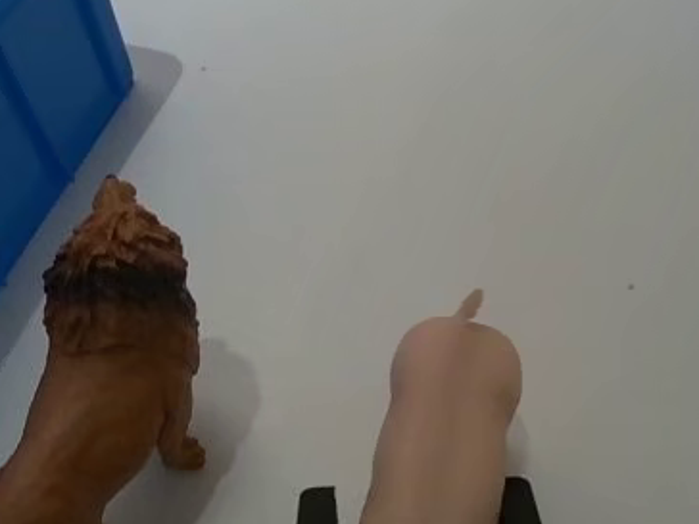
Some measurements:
Can the camera see the brown lion right now?
Yes
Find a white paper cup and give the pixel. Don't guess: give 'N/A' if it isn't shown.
N/A
